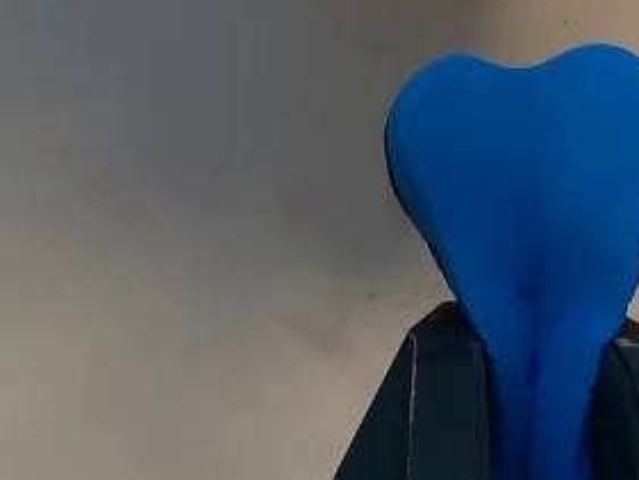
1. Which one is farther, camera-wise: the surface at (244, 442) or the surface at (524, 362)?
the surface at (244, 442)
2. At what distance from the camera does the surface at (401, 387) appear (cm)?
10.0 cm
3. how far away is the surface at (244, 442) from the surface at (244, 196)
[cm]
4.3 cm
